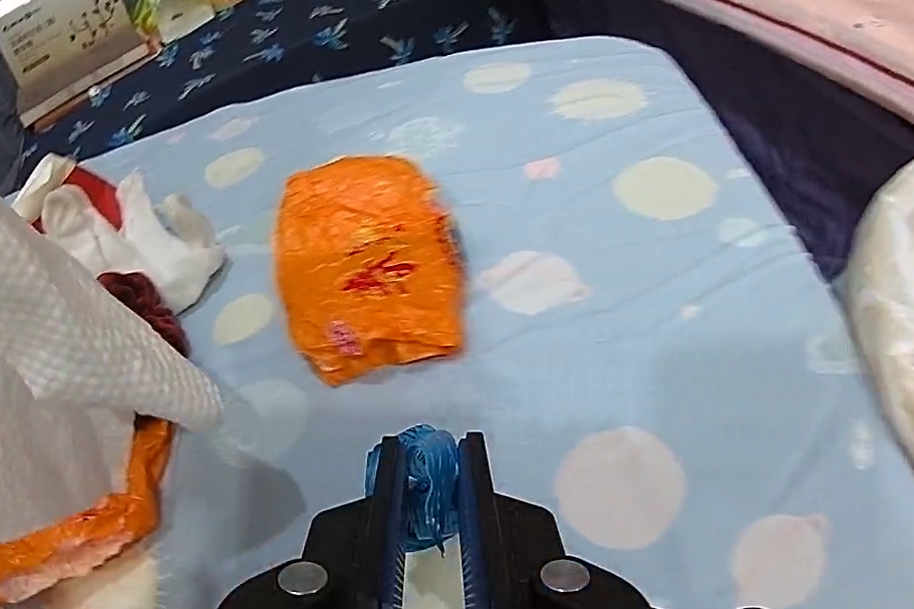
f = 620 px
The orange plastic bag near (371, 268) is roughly 88 mm across.
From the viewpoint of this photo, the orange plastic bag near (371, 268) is 274 mm away.
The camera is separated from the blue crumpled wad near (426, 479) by 113 mm.
